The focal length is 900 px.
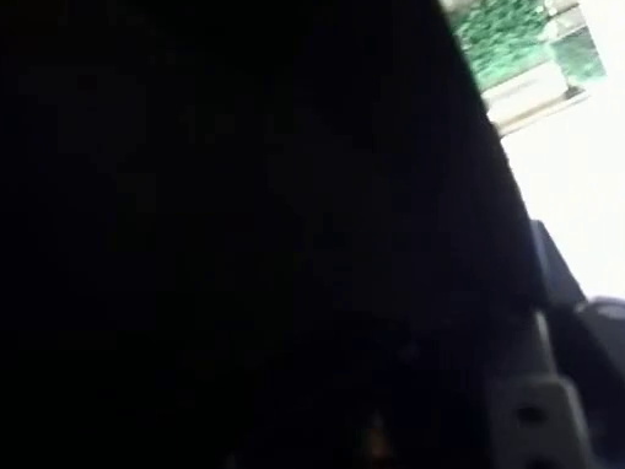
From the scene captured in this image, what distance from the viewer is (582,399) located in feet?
0.407

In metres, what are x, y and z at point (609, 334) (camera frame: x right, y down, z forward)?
(0.041, 0.014, 0.125)

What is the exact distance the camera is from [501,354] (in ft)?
0.391

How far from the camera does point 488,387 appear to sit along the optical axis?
104 mm

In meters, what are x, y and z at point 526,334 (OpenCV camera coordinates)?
(0.030, 0.014, 0.125)

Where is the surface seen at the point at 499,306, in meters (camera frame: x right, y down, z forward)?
(0.028, 0.011, 0.136)

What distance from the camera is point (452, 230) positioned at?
0.153 meters

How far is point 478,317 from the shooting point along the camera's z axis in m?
0.134

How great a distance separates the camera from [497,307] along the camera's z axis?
0.136 metres

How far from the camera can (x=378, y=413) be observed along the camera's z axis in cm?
12.0

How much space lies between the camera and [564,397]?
0.334 ft

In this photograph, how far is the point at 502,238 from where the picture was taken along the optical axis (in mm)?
154
